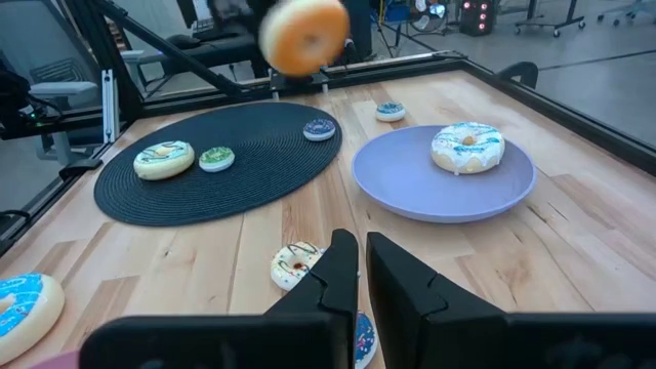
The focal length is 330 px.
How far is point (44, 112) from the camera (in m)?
0.701
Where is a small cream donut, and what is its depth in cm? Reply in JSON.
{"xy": [31, 291], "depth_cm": 27.8}
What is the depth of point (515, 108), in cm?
53.8
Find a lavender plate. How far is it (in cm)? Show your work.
Position in the image: (420, 191)
Edges: (355, 156), (526, 194)
Span in the image = sqrt((526 - 355)**2 + (194 - 156)**2) = 175 px
True span ~ 18.5 cm
Depth = focal length * true span / span in the image = 330 * 18.5 / 175 = 34.9 cm
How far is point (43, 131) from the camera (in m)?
0.678
